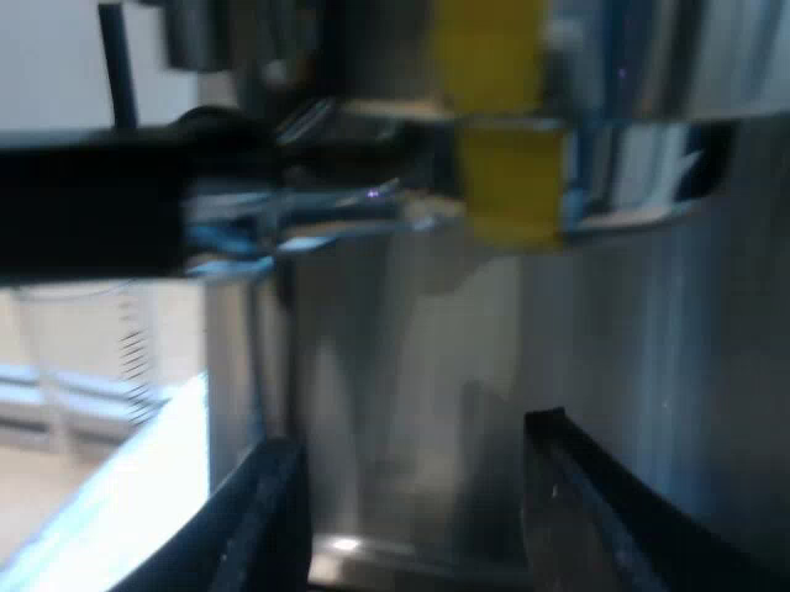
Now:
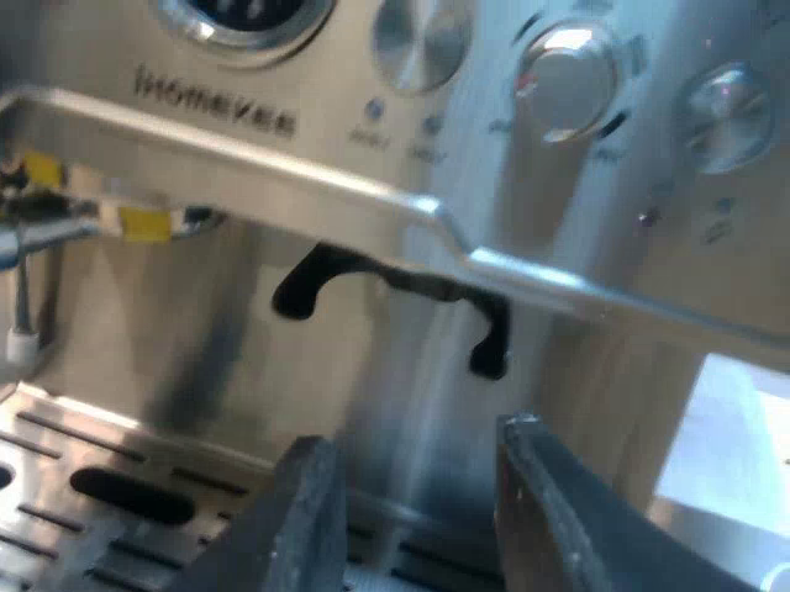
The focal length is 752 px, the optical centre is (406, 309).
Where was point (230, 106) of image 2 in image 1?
out of view
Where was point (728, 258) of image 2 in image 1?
out of view
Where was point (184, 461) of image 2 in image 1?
out of view
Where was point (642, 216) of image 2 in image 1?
out of view
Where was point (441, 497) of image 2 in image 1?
out of view
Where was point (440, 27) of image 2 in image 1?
out of view
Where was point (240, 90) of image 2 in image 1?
out of view
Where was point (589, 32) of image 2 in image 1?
out of view
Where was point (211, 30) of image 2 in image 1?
out of view
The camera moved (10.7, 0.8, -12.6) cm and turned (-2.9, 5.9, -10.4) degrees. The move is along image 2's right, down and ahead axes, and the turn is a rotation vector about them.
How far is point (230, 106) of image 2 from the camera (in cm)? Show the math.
Match in image 1: out of view, so can't triangulate
Estimated depth ≈ 17.2 cm
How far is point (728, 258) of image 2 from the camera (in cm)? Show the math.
Match in image 1: out of view, so can't triangulate
Estimated depth ≈ 15.9 cm
